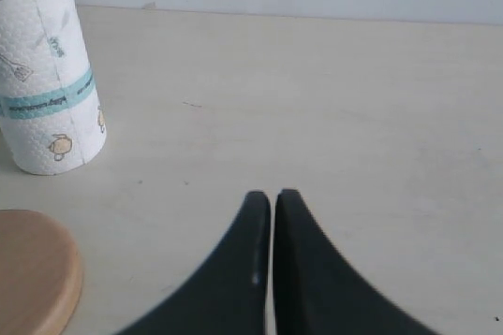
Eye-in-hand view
Q1. What direction, left or right, puts the gripper in line with the roll @ (x=39, y=46)? Format: JSON
A1. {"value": "left"}

Q2. Tell me the along-axis distance from the gripper's tips to the roll @ (x=39, y=46). Measure in cm. Format: JSON
A2. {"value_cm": 24.0}

